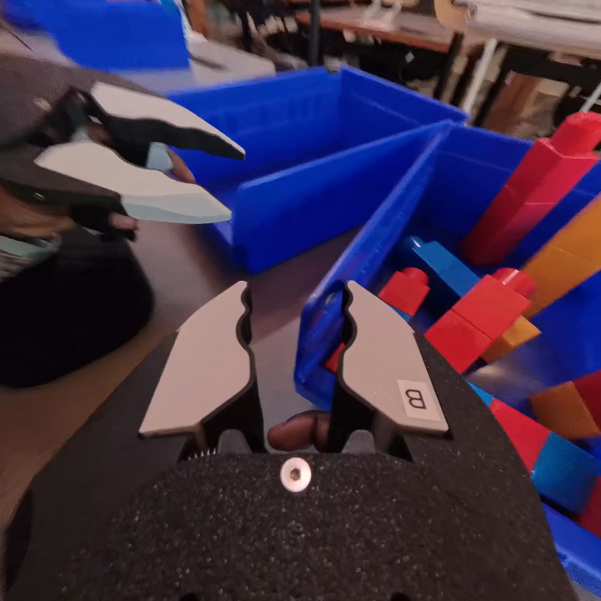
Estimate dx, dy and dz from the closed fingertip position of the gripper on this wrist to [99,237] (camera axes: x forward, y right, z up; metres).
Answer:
(0.110, -0.201, 0.055)

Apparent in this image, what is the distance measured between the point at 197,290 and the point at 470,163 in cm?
30.9

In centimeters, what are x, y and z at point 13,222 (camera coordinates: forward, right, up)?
(16.1, -18.3, 5.0)

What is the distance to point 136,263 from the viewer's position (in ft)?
0.818

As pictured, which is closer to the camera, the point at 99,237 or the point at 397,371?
the point at 397,371

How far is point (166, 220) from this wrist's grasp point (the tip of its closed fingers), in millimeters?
87

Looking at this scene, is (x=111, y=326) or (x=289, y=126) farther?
(x=289, y=126)

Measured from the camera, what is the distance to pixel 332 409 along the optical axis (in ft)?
0.263

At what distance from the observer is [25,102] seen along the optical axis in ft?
0.432

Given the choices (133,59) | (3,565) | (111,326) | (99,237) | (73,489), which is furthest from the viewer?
(133,59)

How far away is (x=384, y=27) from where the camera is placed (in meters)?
1.409

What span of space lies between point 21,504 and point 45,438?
0.040 meters

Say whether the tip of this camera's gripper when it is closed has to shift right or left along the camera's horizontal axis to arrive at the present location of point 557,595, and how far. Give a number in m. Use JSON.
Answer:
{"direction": "right", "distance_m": 0.043}

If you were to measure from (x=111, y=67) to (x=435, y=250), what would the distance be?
2.926 ft

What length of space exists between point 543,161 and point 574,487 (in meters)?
0.224

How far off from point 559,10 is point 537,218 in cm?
25.7

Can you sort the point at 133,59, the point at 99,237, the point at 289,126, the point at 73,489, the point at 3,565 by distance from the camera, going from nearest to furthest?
the point at 73,489 → the point at 3,565 → the point at 99,237 → the point at 289,126 → the point at 133,59

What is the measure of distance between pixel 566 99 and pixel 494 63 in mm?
2187

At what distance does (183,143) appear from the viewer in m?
0.171

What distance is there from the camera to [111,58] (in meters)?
0.617

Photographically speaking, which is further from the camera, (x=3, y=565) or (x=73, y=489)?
(x=3, y=565)

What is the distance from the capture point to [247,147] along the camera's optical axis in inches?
14.27

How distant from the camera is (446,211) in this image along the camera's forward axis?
304 mm

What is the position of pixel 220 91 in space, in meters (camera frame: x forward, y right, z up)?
(0.308, -0.097, 0.255)

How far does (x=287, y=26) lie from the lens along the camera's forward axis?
1887 millimetres

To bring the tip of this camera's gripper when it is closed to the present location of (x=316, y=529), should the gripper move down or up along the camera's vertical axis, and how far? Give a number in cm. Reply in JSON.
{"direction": "down", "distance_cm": 4.8}

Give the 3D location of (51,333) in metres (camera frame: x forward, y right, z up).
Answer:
(0.196, -0.193, -0.025)
